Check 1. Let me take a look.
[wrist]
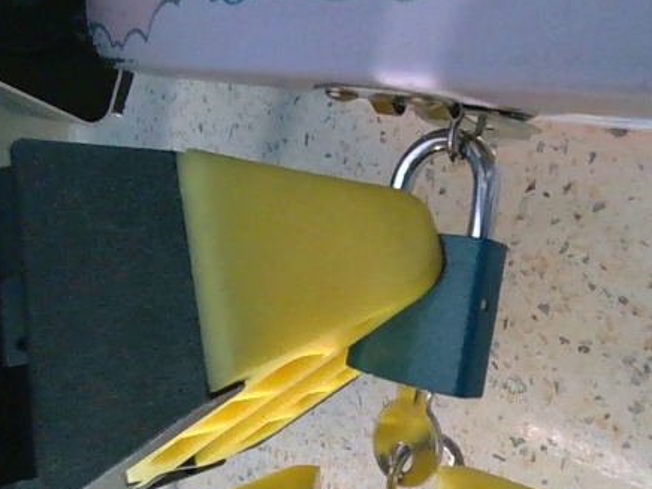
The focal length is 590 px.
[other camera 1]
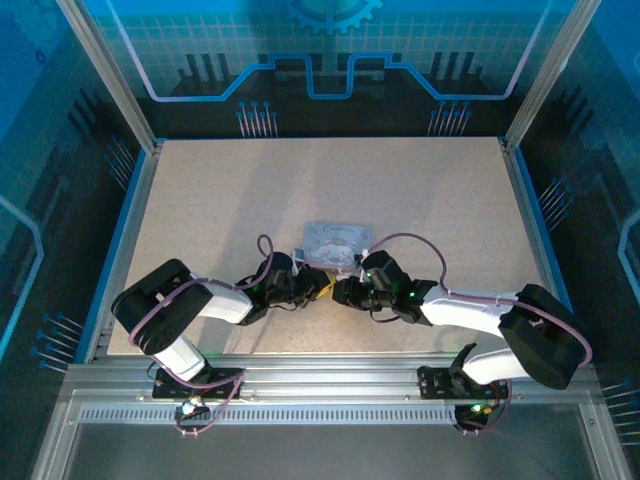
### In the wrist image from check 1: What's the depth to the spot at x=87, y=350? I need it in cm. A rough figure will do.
9

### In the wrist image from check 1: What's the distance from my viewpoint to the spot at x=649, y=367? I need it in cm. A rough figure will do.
11

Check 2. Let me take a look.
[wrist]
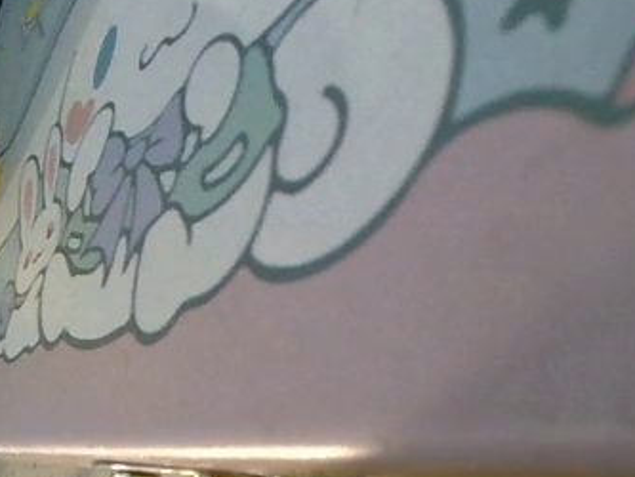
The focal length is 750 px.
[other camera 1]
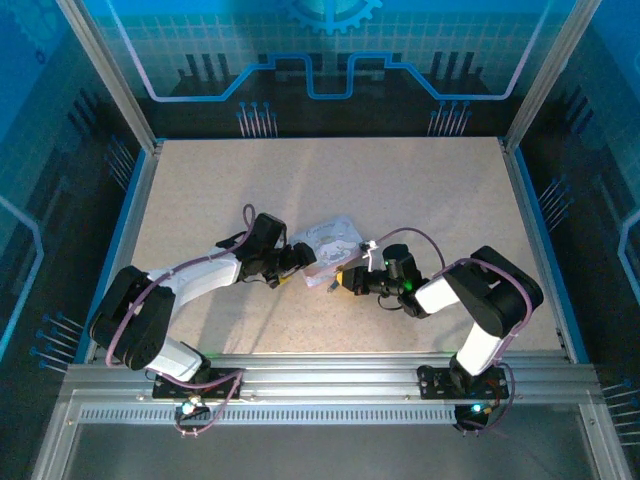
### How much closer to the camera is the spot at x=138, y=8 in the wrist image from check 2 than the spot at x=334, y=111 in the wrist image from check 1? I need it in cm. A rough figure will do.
10

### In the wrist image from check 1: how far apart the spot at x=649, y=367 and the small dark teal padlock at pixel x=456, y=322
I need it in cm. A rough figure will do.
5

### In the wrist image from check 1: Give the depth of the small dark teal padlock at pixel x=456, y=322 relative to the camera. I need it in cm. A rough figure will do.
9

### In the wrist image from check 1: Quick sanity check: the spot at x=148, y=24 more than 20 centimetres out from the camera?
Nope.

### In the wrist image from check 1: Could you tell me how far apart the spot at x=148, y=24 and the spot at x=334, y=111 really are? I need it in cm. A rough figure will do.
8

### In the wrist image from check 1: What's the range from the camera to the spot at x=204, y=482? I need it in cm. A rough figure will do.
26

